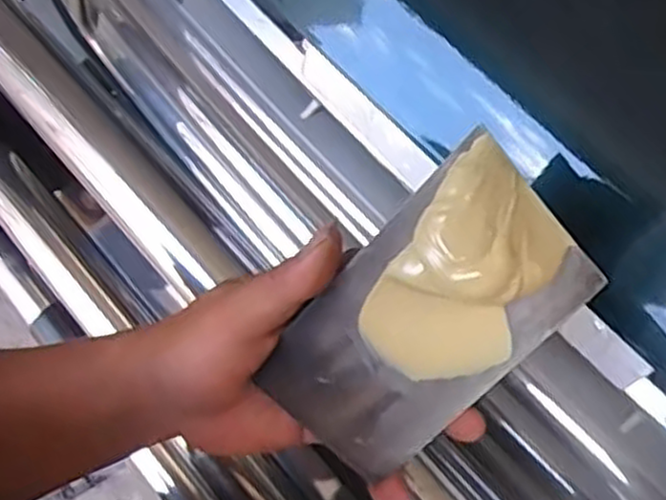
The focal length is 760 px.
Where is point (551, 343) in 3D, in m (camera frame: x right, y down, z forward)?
(0.127, 0.055, 0.448)

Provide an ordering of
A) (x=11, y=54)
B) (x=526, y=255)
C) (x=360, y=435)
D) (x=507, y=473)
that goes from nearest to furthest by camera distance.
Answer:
(x=526, y=255)
(x=360, y=435)
(x=507, y=473)
(x=11, y=54)

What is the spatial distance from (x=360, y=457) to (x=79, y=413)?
0.130 metres

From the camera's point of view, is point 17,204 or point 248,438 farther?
point 17,204

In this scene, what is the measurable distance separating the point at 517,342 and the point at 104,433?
0.195 meters

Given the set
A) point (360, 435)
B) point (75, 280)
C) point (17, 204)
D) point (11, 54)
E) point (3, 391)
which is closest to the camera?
point (360, 435)

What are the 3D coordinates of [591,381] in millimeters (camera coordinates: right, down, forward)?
(150, 77, 447)

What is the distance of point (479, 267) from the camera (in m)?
0.272

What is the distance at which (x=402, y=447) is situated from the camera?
31.6 centimetres

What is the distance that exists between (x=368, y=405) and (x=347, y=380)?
0.53 inches

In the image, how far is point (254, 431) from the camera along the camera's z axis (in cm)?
34.2

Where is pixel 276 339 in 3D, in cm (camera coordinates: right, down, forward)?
(-2.3, 3.7, 31.1)

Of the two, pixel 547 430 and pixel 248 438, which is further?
pixel 547 430

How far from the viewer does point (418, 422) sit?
0.312m

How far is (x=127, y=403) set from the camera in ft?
1.105

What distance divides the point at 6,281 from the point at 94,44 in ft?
0.865

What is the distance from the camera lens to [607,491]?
1.466ft

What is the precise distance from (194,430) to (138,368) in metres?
0.039

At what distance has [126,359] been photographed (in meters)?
0.336

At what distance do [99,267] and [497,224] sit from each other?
23.69 inches

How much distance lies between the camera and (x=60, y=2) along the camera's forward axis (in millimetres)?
729

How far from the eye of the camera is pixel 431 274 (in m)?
0.288

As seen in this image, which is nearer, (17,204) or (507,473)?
(507,473)
